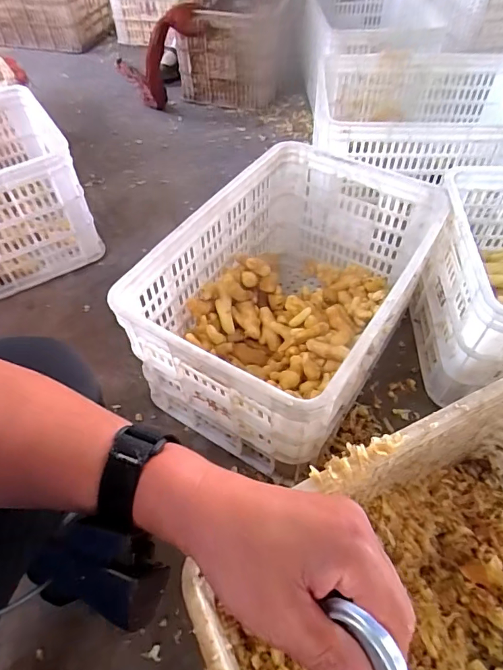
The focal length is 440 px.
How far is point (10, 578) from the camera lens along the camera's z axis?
342mm

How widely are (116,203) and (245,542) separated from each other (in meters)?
1.201

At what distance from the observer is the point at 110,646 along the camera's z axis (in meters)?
0.618

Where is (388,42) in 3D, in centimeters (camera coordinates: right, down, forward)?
(38.0, -81.3, 122.0)

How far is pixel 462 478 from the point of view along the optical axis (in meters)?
0.715

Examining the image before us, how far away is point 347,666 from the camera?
0.207m

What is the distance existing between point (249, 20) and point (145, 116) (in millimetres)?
457

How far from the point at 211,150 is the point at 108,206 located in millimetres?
404

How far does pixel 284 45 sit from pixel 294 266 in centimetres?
89.2

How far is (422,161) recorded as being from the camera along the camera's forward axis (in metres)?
0.972

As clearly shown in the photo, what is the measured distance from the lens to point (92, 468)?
0.804 feet

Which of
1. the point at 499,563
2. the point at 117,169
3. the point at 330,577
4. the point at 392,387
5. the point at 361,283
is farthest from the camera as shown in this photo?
the point at 117,169

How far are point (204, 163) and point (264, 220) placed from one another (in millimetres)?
520

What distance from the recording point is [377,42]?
1.234 meters

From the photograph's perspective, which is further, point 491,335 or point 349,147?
point 349,147

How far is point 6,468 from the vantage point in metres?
0.252

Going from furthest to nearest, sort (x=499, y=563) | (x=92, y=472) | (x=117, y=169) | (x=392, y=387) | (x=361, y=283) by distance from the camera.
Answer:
(x=117, y=169), (x=361, y=283), (x=392, y=387), (x=499, y=563), (x=92, y=472)

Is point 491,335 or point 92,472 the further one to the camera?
point 491,335

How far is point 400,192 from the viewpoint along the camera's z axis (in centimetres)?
81.6

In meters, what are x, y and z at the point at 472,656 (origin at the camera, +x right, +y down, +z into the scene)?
(0.292, 0.426, 0.580)

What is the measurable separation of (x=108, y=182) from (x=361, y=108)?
751mm

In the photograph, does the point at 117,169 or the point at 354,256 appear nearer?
the point at 354,256

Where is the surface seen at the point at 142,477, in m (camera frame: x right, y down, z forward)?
(-0.059, 0.078, 0.239)
